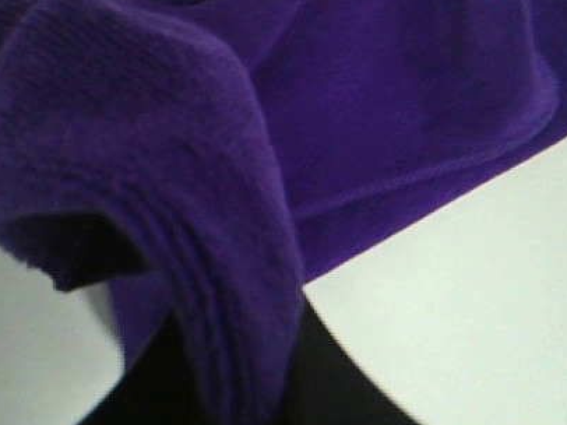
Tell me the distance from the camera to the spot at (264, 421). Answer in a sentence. The spot at (264, 421) sits about 0.08 m away.
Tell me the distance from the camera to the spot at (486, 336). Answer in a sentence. The spot at (486, 336) sits about 0.26 m away.
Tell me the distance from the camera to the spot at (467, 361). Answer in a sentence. The spot at (467, 361) sits about 0.26 m away.
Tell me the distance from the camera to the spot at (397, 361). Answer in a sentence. The spot at (397, 361) sits about 0.25 m away.
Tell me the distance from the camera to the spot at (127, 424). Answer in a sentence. The spot at (127, 424) sits about 0.07 m away.
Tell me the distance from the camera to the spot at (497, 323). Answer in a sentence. The spot at (497, 323) sits about 0.26 m away.
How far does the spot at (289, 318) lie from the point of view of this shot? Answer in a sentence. It's 0.10 m away.
